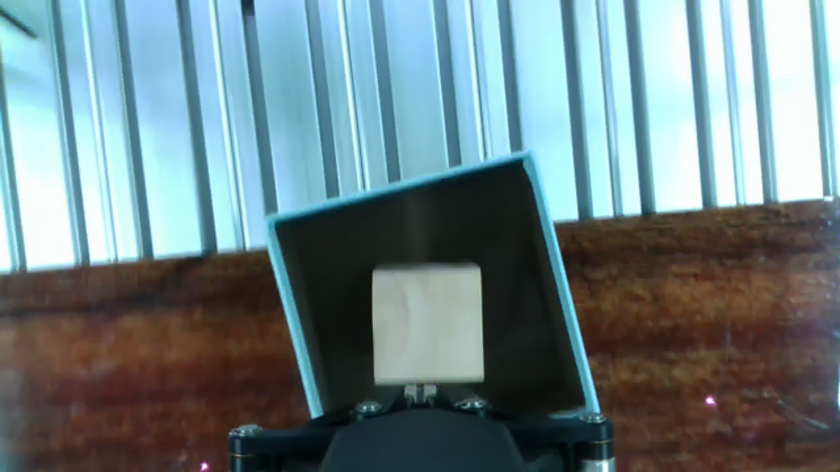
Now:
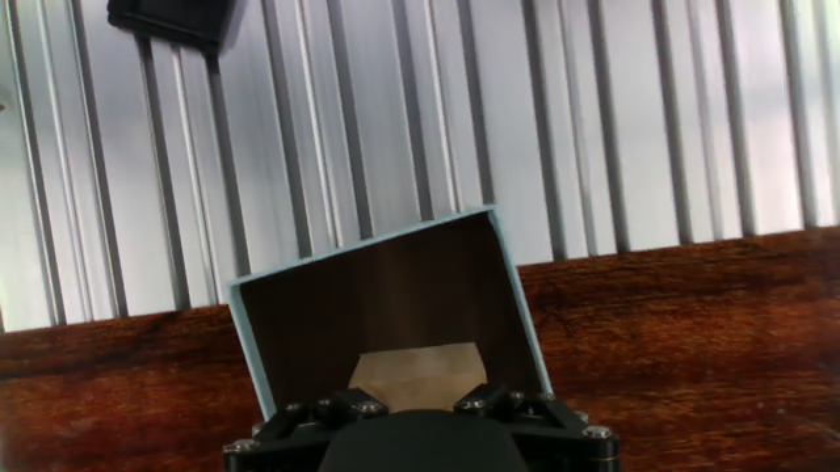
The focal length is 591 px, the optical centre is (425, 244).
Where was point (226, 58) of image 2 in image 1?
[263, 3]
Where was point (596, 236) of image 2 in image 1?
[622, 197]
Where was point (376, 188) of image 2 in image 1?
[406, 140]
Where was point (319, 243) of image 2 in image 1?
[348, 192]
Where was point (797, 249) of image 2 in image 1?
[817, 217]
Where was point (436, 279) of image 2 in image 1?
[463, 233]
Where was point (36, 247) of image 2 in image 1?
[62, 184]
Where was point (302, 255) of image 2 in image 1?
[330, 203]
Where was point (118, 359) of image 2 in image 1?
[142, 301]
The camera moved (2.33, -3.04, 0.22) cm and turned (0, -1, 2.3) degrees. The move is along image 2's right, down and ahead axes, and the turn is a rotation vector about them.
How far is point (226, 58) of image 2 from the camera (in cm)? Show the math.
In image 1: (263, 3)
Lens distortion: small
Corrected for the turn = (263, 3) rotated by (0, 1, -2.3) degrees = (265, 11)
Disparity in y = 11 − 58 = -47 px
Pixels from centre = 11 − 244 = -233 px
Depth = (focal length × move down − pixels from centre × move ahead) ÷ disparity = (591 × (-3.04) − (-233) × 0.22) ÷ (-47) = (-1796.64 − (-51.26)) ÷ (-47) = -1745.38 ÷ (-47) = 37.1 cm
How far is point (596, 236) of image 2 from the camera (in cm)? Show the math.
In image 1: (622, 197)
Lens distortion: small
Corrected for the turn = (622, 197) rotated by (0, 1, -2.3) degrees = (631, 189)
Disparity in y = 189 − 236 = -47 px
Pixels from centre = 189 − 244 = -55 px
Depth = (focal length × move down − pixels from centre × move ahead) ÷ disparity = (591 × (-3.04) − (-55) × 0.22) ÷ (-47) = (-1796.64 − (-12.1)) ÷ (-47) = -1784.54 ÷ (-47) = 38.0 cm
